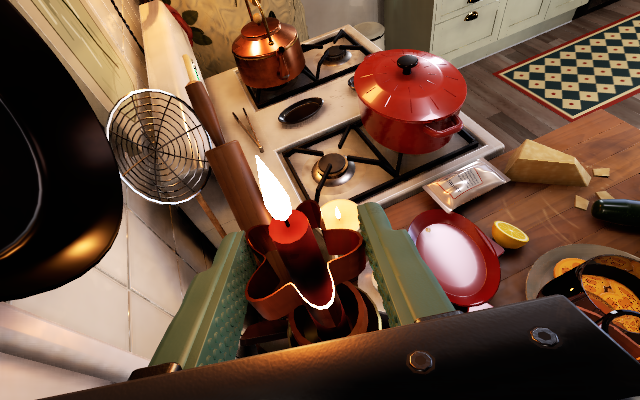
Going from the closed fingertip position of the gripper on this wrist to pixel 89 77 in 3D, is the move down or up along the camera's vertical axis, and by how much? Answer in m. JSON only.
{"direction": "up", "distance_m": 0.152}

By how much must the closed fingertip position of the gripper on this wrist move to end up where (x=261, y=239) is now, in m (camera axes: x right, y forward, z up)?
(-0.021, 0.002, -0.002)

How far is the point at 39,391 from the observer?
0.162 m

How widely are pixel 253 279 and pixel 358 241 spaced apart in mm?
46

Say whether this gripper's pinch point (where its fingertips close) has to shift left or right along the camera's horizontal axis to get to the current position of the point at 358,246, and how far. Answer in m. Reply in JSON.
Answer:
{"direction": "right", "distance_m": 0.022}

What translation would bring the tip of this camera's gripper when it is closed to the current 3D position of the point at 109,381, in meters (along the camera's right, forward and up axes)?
(-0.129, 0.058, -0.101)

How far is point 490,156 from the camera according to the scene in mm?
692

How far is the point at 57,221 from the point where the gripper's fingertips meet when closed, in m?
0.129

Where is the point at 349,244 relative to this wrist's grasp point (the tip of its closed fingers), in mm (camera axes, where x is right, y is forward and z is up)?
(20, -6, -3)

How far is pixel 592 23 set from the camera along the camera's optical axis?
246.2cm

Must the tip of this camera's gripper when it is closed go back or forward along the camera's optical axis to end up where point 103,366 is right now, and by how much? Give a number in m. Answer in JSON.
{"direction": "forward", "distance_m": 0.046}

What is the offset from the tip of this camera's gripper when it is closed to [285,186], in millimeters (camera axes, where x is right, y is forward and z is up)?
(-70, 572, 47)

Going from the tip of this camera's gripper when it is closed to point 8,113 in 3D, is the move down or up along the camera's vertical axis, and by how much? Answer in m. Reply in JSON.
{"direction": "up", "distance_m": 0.066}

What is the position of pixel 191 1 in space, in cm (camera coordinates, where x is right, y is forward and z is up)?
(-40.6, 102.5, 62.8)

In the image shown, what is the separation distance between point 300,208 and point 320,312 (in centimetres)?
4.9

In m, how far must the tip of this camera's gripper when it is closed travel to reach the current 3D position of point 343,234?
0.021

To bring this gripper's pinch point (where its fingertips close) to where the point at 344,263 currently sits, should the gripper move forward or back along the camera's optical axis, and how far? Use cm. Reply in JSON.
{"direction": "back", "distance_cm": 1.8}

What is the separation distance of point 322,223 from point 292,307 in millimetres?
38

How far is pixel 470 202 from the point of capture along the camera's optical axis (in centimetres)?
63.4

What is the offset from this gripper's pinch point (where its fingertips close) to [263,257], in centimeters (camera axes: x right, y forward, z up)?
(-1.7, -1.4, -0.8)
